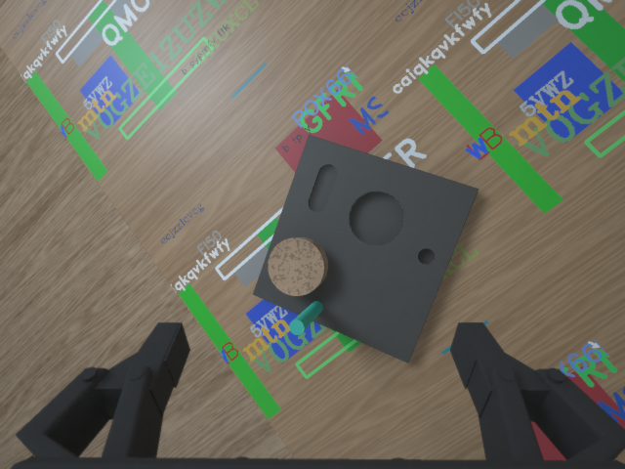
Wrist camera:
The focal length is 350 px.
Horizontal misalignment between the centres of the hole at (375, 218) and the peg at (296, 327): 3 inches
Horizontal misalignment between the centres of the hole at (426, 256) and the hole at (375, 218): 2 inches
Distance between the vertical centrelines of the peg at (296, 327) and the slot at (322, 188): 4 inches
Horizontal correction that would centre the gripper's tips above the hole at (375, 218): 2 inches
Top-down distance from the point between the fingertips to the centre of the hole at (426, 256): 2 inches
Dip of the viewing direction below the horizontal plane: 77°
